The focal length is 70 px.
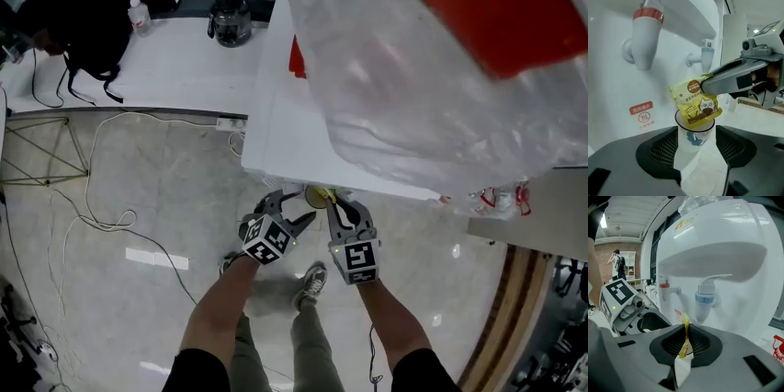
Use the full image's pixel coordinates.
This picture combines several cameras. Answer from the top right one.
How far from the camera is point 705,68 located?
131mm

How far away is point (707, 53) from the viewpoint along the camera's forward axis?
0.115 meters

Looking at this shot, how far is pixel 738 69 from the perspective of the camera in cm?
7.9

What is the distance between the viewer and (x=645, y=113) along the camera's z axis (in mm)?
114

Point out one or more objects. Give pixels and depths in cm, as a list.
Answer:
- cup (693, 136): 11.9 cm
- sachet (694, 103): 12.4 cm

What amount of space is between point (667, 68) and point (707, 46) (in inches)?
3.47

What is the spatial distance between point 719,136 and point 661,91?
11.9 centimetres

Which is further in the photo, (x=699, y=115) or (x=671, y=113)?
(x=671, y=113)

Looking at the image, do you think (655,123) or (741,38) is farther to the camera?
(741,38)

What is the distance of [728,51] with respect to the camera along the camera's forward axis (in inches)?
37.84

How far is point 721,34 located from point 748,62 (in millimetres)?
1516

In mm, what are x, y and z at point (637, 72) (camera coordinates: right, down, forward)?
(-69, -33, 88)

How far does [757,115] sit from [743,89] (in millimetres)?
2057

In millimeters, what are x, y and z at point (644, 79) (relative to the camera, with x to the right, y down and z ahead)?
(-63, -26, 100)

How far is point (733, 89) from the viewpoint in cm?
8.8

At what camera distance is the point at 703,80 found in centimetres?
11.4

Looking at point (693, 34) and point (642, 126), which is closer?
point (642, 126)

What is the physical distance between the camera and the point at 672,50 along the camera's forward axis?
0.118 meters
